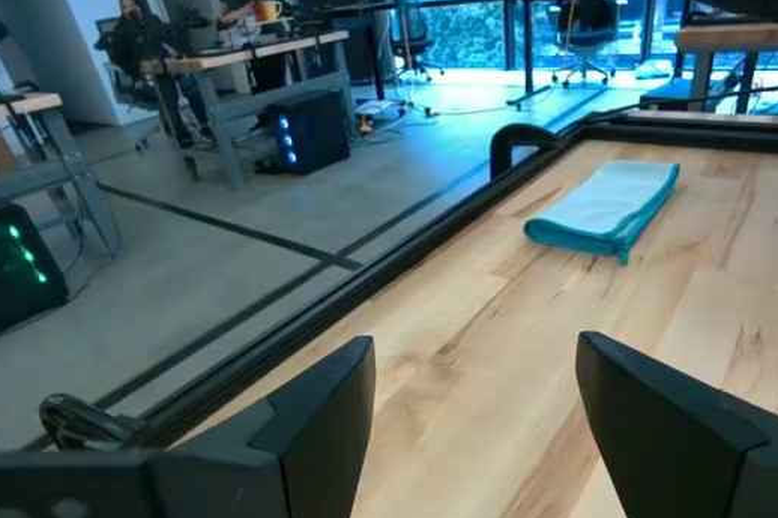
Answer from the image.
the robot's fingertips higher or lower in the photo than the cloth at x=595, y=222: lower
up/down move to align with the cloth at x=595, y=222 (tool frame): 6.1 cm down
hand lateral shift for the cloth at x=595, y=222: 15.0 cm right
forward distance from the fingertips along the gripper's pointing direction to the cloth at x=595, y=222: 36.1 cm
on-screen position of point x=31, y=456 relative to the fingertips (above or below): below
